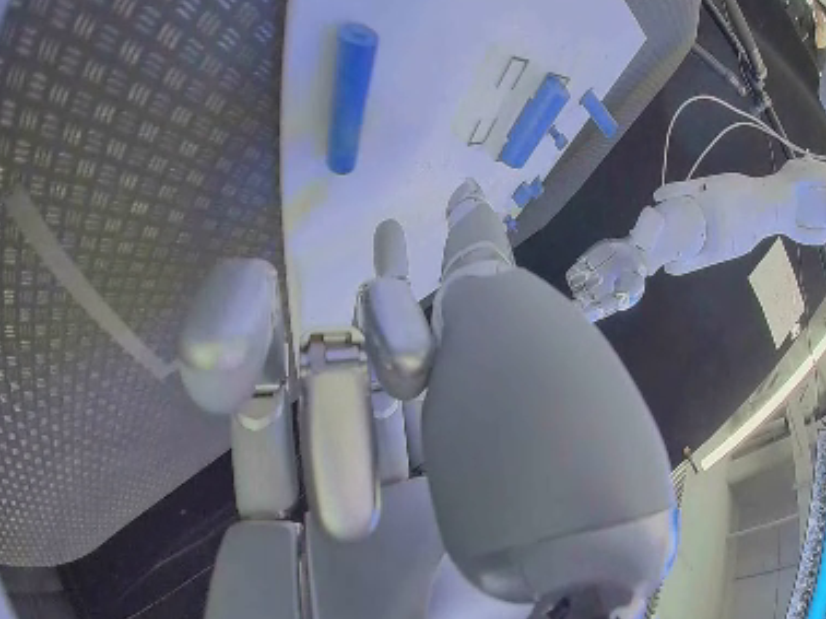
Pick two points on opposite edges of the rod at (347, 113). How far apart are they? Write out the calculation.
True span: about 4.8 cm
Endpoints: (340, 174), (359, 24)
Span in the image = sqrt((359 - 340)^2 + (174 - 24)^2) = 151 px
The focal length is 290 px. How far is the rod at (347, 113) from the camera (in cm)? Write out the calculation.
Depth = focal length * true span / span in the image = 290 * 4.8 / 151 = 9.2 cm
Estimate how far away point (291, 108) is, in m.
0.094
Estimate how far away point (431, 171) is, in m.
0.195
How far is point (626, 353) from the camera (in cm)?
100.9
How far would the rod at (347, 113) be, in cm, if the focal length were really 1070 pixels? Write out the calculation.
Depth = focal length * true span / span in the image = 1070 * 4.8 / 151 = 34.0 cm
